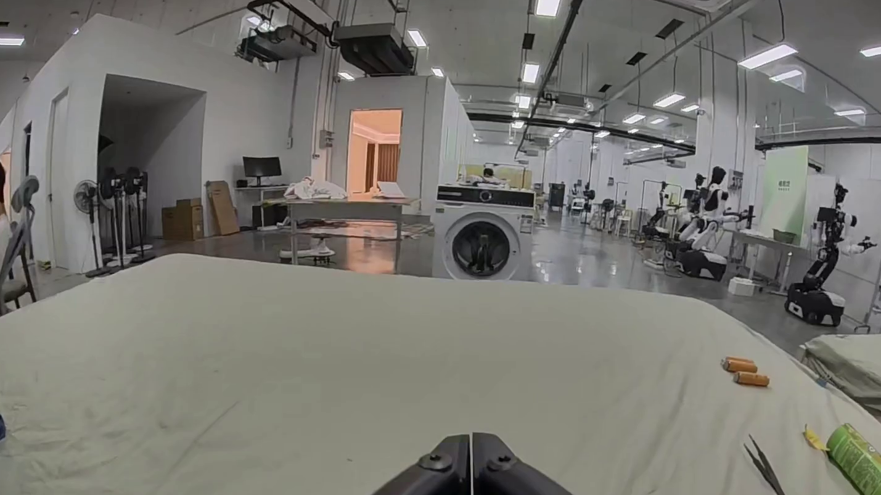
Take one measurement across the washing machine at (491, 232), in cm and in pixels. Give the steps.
True size ~ 58.3 cm
Edge pixels: (434, 231), (531, 234)
Apparent size = sqrt((531 - 434)**2 + (234 - 231)**2) = 97 px
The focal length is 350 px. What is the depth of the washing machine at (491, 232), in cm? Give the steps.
Depth = focal length * true size / apparent size = 350 * 58.3 / 97 = 210.4 cm
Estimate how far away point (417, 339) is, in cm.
62.4
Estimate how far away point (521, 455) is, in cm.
35.4
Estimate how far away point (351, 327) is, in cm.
64.5
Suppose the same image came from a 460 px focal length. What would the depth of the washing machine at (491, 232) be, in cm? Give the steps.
Depth = focal length * true size / apparent size = 460 * 58.3 / 97 = 276.5 cm
